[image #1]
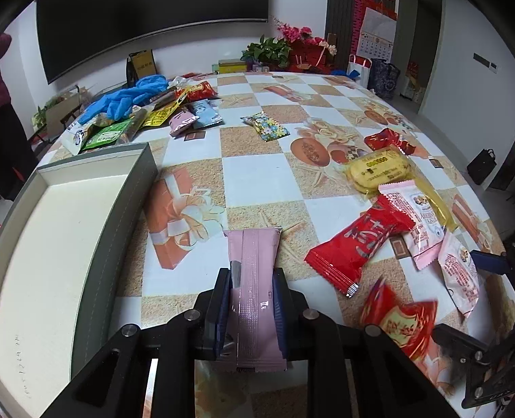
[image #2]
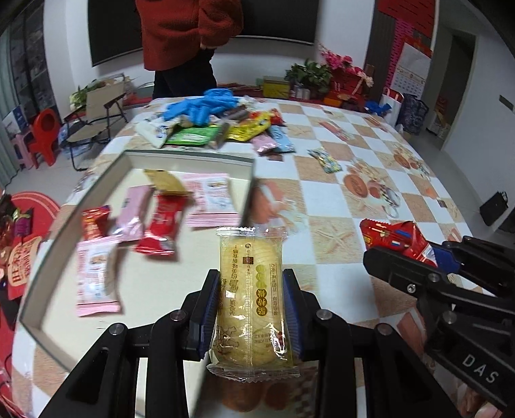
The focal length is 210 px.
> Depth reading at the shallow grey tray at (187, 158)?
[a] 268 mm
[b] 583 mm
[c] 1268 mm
[a] 268 mm
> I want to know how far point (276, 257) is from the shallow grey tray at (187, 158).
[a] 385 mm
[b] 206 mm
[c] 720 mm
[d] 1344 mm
[b] 206 mm
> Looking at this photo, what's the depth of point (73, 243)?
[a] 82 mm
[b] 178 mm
[b] 178 mm
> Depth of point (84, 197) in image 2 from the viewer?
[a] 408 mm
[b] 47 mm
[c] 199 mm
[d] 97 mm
[c] 199 mm
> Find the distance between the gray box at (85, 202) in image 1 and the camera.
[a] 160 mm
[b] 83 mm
[a] 160 mm
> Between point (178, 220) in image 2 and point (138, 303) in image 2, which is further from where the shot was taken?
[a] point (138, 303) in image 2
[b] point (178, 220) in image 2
[b] point (178, 220) in image 2
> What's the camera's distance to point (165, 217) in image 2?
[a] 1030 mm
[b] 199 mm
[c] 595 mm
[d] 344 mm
[b] 199 mm
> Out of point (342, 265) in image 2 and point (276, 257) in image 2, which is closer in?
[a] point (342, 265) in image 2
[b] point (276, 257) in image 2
[b] point (276, 257) in image 2
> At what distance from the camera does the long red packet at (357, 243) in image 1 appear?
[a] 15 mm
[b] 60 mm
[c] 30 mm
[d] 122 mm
[d] 122 mm
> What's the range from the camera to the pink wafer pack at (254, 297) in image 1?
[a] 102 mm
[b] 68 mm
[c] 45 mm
[a] 102 mm
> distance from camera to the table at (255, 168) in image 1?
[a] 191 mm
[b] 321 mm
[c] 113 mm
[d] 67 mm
[a] 191 mm
